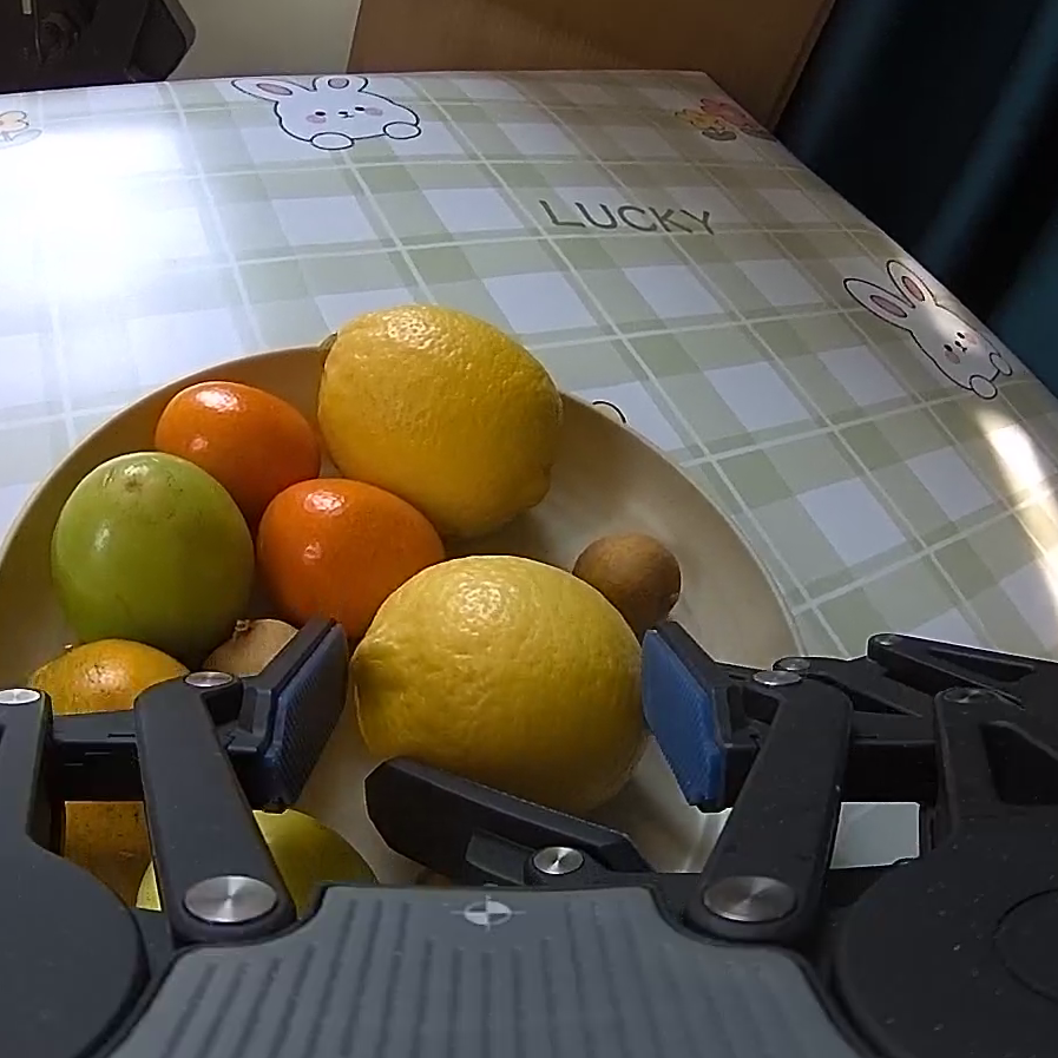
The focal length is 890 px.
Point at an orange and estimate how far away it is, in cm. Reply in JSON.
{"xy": [340, 547], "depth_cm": 19.1}
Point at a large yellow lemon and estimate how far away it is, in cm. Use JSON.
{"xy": [438, 408], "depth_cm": 20.8}
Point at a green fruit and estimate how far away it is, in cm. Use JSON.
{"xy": [150, 552], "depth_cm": 16.7}
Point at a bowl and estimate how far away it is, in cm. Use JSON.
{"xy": [615, 483], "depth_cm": 24.7}
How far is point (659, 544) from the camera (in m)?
0.224
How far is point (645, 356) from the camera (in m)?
0.321
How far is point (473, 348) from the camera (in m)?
0.215
